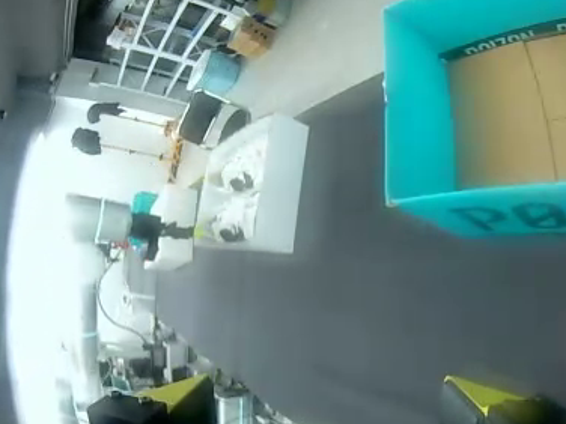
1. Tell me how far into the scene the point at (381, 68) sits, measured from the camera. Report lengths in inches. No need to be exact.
66 in.
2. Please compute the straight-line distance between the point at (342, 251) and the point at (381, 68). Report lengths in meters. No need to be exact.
1.55 m.
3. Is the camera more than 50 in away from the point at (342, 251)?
Nope.
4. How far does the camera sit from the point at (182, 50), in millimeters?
3815 mm.
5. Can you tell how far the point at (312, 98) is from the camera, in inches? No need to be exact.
87 in.
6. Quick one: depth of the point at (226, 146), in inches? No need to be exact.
34 in.
